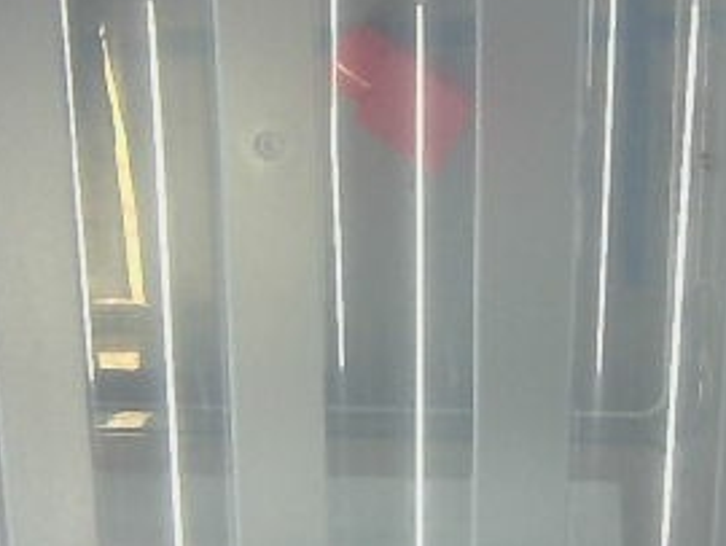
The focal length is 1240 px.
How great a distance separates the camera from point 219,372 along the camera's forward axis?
0.319 m

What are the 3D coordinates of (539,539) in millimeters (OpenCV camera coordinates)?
(45, 68, 318)

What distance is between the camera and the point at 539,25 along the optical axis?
28.3cm

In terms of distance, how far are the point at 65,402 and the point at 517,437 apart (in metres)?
0.114

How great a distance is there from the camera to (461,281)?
29.9cm

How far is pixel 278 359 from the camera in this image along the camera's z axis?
1.031 feet

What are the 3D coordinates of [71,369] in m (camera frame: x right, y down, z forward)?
(-0.072, 0.024, 0.328)

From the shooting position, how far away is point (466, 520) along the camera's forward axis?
1.048ft

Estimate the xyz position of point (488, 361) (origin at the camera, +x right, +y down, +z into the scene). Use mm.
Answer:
(30, 22, 305)

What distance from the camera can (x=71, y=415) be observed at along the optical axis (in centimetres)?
33.0

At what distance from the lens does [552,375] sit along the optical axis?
1.007 ft

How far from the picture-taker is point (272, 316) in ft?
1.020

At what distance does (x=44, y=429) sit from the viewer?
13.07 inches
